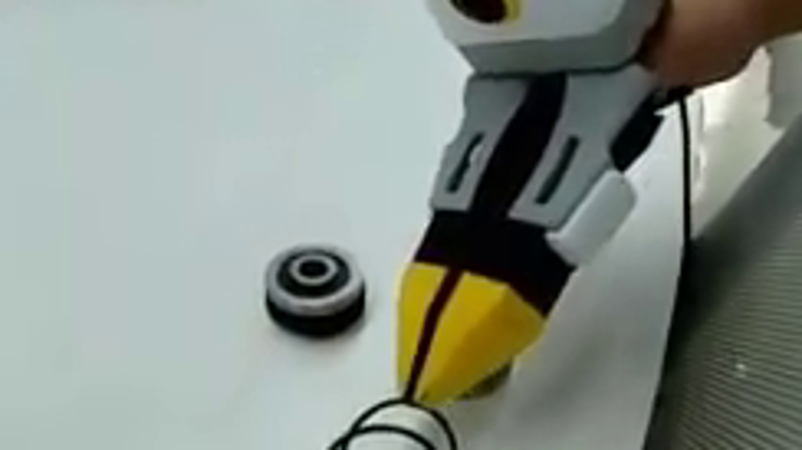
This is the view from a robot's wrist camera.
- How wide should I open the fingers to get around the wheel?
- ~4.1 cm
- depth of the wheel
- ~28.6 cm
